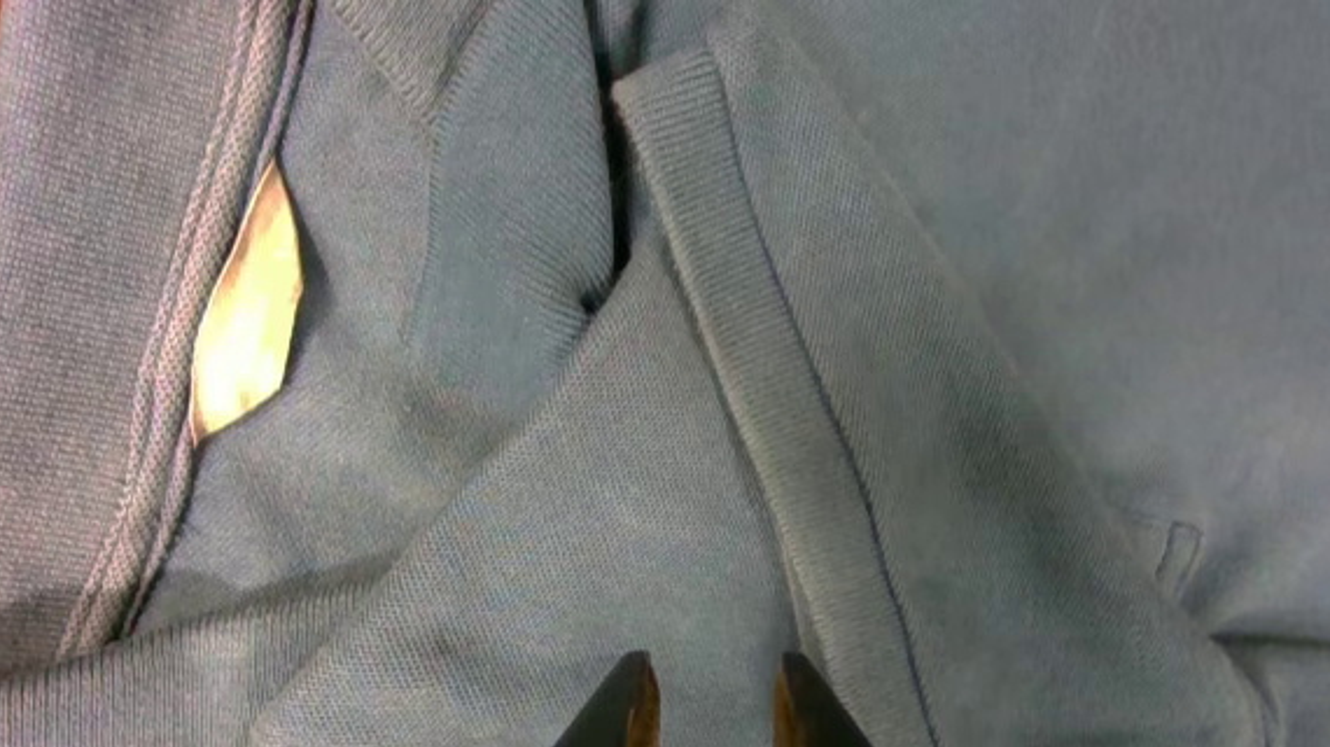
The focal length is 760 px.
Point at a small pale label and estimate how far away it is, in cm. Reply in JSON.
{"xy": [243, 304], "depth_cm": 13.3}
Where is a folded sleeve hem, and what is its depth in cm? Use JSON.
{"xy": [768, 398], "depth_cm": 14.9}
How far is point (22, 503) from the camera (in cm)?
12.9
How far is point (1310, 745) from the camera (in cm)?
20.5
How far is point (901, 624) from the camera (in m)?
0.161
